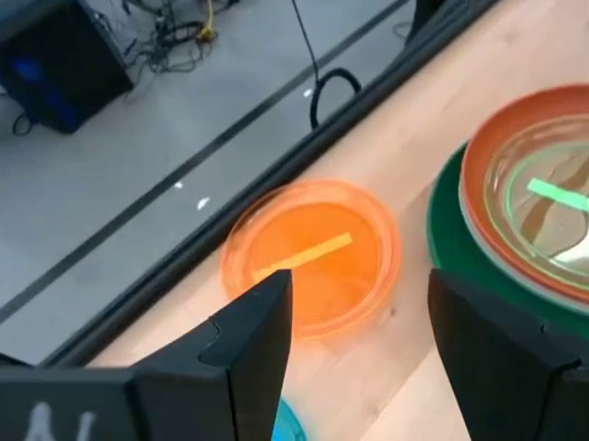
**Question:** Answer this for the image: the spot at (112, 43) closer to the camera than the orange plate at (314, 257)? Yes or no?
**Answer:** No.

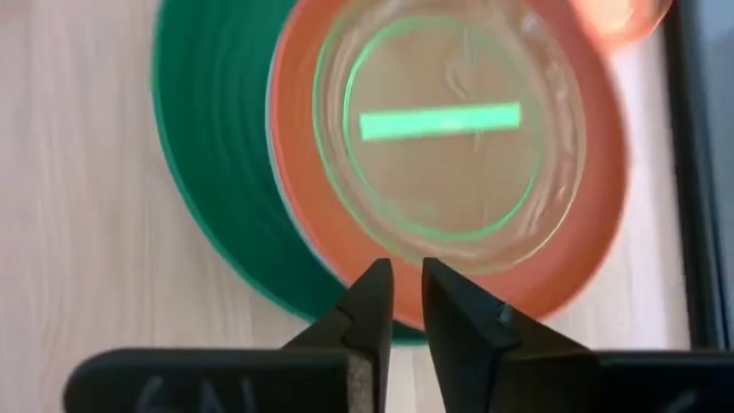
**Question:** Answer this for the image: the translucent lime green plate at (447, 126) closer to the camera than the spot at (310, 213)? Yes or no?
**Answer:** No.

